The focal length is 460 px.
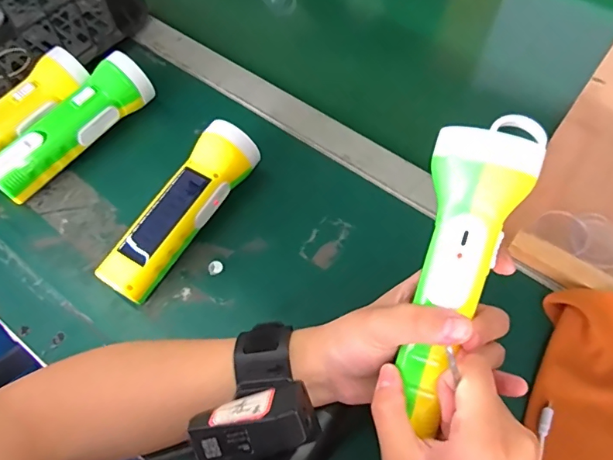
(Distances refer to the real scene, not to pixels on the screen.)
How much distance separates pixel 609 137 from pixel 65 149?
521 mm

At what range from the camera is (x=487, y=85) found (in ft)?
2.664

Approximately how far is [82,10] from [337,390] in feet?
1.760

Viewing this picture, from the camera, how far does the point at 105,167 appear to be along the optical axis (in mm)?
455

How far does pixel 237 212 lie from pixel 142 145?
130 millimetres

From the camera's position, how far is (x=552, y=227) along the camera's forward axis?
40.2cm

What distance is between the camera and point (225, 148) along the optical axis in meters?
0.407

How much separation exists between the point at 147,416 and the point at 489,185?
0.780ft

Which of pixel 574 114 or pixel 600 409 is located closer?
pixel 600 409

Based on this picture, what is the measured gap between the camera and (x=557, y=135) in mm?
457

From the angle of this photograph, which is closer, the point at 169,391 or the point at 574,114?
the point at 169,391

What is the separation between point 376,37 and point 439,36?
0.563ft

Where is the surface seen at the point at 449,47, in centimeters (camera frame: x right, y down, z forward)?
(27.9, -35.4, 92.5)

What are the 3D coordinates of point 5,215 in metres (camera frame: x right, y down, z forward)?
(-0.276, -0.013, 0.431)

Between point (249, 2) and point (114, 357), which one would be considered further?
point (249, 2)

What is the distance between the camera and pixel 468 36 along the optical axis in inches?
34.59

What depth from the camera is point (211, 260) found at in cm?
40.2

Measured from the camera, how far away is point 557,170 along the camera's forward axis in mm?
440

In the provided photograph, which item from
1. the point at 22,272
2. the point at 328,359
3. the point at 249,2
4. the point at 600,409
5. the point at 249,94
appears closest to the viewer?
the point at 328,359

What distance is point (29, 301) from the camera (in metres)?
0.386

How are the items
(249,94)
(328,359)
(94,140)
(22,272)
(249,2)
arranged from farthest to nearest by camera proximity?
(249,2)
(249,94)
(94,140)
(22,272)
(328,359)

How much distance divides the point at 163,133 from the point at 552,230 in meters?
0.377

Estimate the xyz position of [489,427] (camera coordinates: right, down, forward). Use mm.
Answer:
(81, 87, 200)
